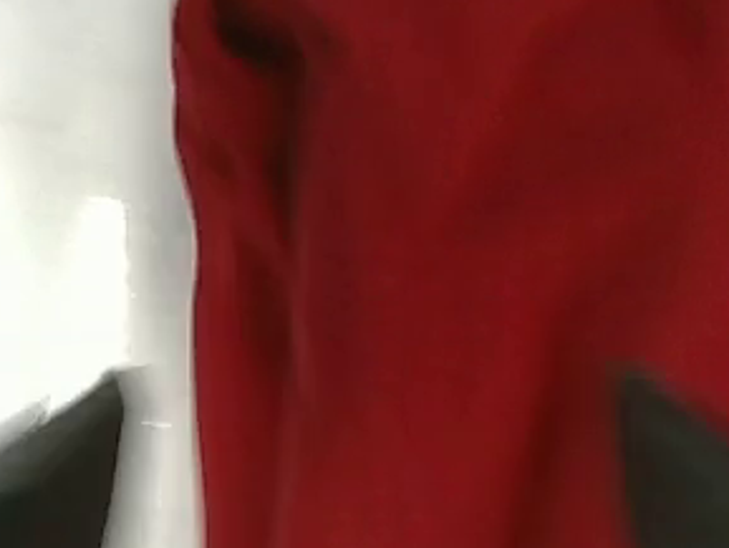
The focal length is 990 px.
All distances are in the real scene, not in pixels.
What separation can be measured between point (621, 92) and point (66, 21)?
0.125m

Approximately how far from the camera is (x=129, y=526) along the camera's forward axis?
250 mm

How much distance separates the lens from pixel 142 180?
0.234 meters

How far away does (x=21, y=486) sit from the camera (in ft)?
0.341

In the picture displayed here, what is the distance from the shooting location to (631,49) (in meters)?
0.189

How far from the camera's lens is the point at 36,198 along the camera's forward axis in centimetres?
23.2

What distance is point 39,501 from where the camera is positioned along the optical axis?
0.359 feet

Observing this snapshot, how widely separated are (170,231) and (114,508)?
105 mm

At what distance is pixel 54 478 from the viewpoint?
114 mm

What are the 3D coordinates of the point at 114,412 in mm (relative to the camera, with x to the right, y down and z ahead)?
(-35, 20, 141)

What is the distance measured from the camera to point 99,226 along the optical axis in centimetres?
23.5

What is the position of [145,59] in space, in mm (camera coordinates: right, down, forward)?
(-51, -50, 229)

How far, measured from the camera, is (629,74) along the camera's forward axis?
0.621 ft

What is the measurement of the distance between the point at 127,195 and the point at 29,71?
3.6cm

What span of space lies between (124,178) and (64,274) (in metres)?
0.027

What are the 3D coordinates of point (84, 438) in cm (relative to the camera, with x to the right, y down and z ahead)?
(-3.6, 2.1, 12.6)
